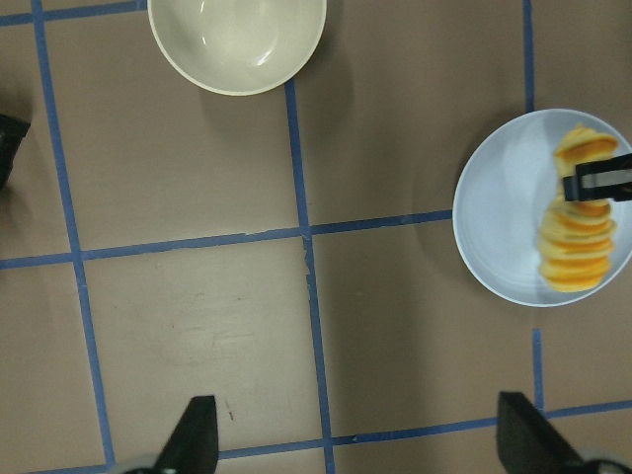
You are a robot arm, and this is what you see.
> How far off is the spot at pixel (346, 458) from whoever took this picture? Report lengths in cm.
It's roughly 51.5 cm from the lens.
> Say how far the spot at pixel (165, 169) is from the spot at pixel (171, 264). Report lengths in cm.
Roughly 9.9 cm.
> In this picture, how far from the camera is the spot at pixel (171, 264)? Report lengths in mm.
482 mm, roughly.
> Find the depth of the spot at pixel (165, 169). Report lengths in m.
The camera is 0.470 m from the spot at pixel (165, 169).
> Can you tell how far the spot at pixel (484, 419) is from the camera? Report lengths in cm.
51.4 cm or so.
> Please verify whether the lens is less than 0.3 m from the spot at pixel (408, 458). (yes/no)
no
